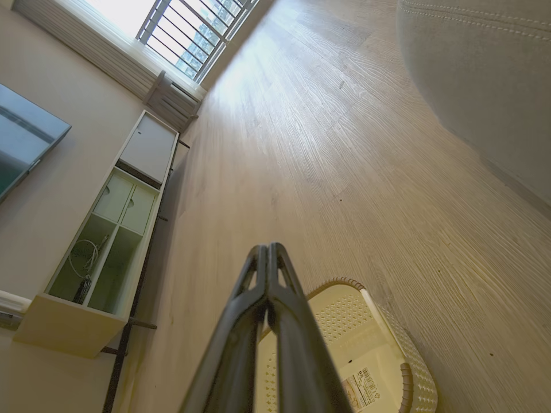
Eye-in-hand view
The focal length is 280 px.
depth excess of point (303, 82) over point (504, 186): 89cm
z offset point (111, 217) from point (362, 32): 37cm
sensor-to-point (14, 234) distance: 142cm
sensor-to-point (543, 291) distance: 39cm
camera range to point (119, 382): 136cm
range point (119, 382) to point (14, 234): 95cm
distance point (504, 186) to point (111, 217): 166cm
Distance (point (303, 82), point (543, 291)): 124cm
